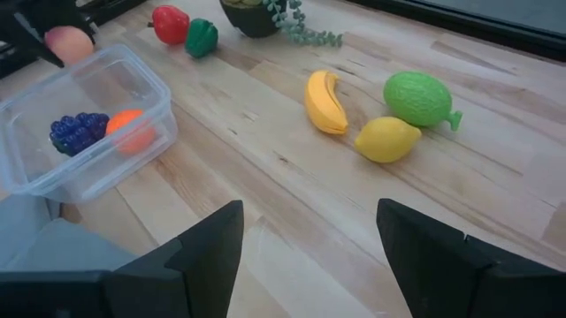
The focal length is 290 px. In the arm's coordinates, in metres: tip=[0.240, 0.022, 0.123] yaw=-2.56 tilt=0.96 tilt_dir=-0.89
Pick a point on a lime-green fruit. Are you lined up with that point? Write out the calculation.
Lime-green fruit: pixel (417, 96)
Spot straight below the gripper: (322, 285)
Error right in the picture: about 0.104 m
Error up in the picture: about 0.162 m
Picture right, in the arm's axes = (cos(yaw), sin(yaw)) = (cos(-2.56), sin(-2.56)) = (-0.836, -0.549)
Picture up, in the arm's axes = (-sin(yaw), cos(yaw)) = (0.549, -0.836)
Move = error right * picture right + error up * picture up = 0.104 * (-0.836, -0.549) + 0.162 * (0.549, -0.836) = (0.002, -0.193) m
Target = tip + move = (0.240, 0.022) + (0.002, -0.193) = (0.242, -0.171) m
Length of the move = sqrt(0.002^2 + (-0.193)^2) = 0.193 m
Lined up (within 0.02 m)? 0.193 >= 0.02, so no
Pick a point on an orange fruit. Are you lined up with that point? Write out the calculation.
Orange fruit: pixel (136, 140)
Spot straight below the gripper: (322, 285)
Error right in the picture: about -0.180 m
Error up in the picture: about 0.135 m
Picture right, in the arm's axes = (cos(yaw), sin(yaw)) = (cos(-2.56), sin(-2.56)) = (-0.836, -0.549)
Picture up, in the arm's axes = (-sin(yaw), cos(yaw)) = (0.549, -0.836)
Move = error right * picture right + error up * picture up = -0.180 * (-0.836, -0.549) + 0.135 * (0.549, -0.836) = (0.225, -0.014) m
Target = tip + move = (0.240, 0.022) + (0.225, -0.014) = (0.465, 0.008) m
Length of the move = sqrt(0.225^2 + (-0.014)^2) = 0.225 m
Lined up (within 0.02 m)? 0.225 >= 0.02, so no
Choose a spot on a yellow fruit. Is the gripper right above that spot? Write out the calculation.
Yellow fruit: pixel (387, 137)
Spot straight below the gripper: (322, 285)
Error right in the picture: about 0.068 m
Error up in the picture: about 0.118 m
Picture right, in the arm's axes = (cos(yaw), sin(yaw)) = (cos(-2.56), sin(-2.56)) = (-0.836, -0.549)
Picture up, in the arm's axes = (-sin(yaw), cos(yaw)) = (0.549, -0.836)
Move = error right * picture right + error up * picture up = 0.068 * (-0.836, -0.549) + 0.118 * (0.549, -0.836) = (0.008, -0.136) m
Target = tip + move = (0.240, 0.022) + (0.008, -0.136) = (0.248, -0.114) m
Length of the move = sqrt(0.008^2 + (-0.136)^2) = 0.136 m
Lined up (within 0.02 m)? 0.136 >= 0.02, so no
